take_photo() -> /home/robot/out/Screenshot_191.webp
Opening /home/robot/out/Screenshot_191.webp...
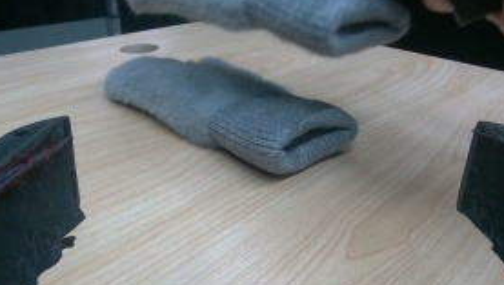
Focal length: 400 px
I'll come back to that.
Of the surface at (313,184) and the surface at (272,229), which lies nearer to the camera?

The surface at (272,229).

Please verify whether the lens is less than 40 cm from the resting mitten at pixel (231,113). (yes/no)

Yes.

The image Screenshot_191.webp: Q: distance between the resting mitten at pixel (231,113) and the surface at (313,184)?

Roughly 6.9 cm.

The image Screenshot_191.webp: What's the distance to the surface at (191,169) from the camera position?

Roughly 25.1 cm.

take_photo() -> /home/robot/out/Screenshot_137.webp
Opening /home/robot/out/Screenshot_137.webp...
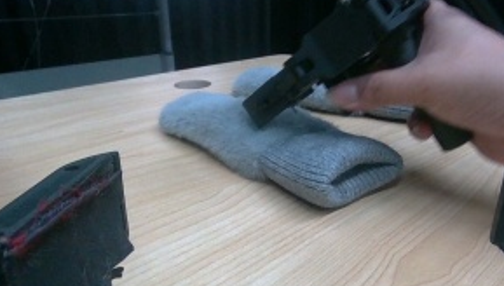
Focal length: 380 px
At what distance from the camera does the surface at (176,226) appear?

Roughly 22.7 cm.

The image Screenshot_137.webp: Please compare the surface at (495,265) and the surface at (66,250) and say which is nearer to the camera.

The surface at (66,250).

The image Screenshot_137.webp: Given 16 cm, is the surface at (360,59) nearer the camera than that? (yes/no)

No.

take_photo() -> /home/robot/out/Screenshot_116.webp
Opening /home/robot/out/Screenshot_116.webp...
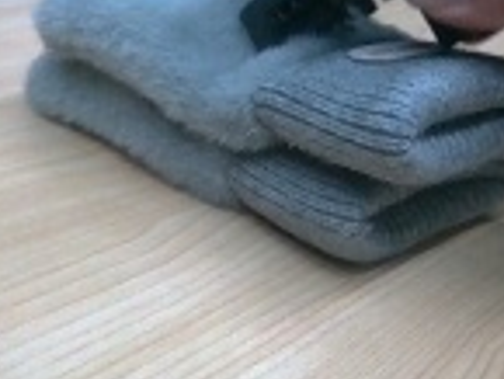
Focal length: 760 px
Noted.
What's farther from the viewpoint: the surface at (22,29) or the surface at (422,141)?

The surface at (22,29).

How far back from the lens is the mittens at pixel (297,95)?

Roughly 22.9 cm.

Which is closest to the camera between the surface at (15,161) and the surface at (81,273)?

The surface at (81,273).

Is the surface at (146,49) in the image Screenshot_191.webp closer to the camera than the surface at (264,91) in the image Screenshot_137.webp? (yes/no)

No.

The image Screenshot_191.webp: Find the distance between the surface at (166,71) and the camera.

Roughly 32.6 cm.

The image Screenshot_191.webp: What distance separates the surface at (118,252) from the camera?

Roughly 18.4 cm.

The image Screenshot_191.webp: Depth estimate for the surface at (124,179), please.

Roughly 23.9 cm.

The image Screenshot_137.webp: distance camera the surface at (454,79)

Roughly 19.5 cm.

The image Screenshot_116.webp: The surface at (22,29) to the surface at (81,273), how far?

Roughly 28.9 cm.

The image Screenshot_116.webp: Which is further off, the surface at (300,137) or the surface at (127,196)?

The surface at (127,196).

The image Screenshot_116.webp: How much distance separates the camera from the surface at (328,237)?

Roughly 23.5 cm.

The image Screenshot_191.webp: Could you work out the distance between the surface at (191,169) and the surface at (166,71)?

Roughly 11.2 cm.

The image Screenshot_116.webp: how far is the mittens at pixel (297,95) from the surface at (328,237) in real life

Roughly 4.5 cm.

